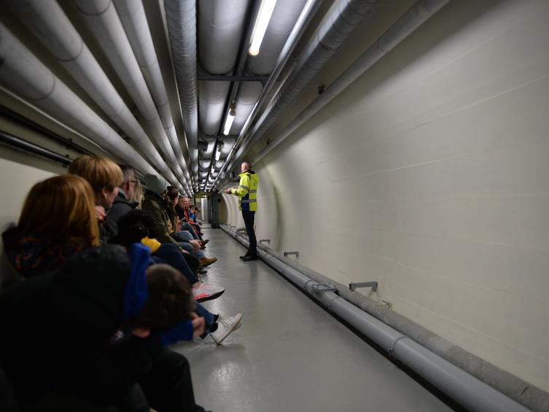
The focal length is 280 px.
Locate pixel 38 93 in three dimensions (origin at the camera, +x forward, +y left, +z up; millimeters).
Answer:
(1454, 1170, 562)

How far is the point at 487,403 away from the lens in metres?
1.19

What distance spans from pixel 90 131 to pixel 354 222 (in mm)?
2380

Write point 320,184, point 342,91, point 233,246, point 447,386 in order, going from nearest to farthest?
1. point 447,386
2. point 342,91
3. point 320,184
4. point 233,246

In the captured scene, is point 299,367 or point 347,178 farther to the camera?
point 347,178

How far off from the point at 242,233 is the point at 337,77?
591 centimetres

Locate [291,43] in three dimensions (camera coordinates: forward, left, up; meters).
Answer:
(2.60, -0.17, 1.50)

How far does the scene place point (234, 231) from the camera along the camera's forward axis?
30.0 ft

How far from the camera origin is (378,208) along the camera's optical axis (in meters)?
2.39

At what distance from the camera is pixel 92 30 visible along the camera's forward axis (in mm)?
1756

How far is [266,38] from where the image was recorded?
2.76 meters

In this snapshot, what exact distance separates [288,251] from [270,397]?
348 cm

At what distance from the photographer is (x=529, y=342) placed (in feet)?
4.12

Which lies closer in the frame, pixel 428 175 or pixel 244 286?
pixel 428 175

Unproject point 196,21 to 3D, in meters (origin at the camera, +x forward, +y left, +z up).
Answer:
(2.79, 0.75, 1.80)

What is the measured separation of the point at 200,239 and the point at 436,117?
4929 millimetres

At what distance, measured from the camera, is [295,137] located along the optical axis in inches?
160

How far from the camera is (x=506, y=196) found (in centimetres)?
135

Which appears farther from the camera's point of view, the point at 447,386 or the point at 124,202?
the point at 124,202

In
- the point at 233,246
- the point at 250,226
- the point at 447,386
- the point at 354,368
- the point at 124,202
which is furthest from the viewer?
the point at 233,246

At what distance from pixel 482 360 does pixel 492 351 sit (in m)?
0.07

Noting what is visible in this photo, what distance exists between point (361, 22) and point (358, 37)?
70 centimetres

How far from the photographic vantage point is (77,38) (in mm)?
1580
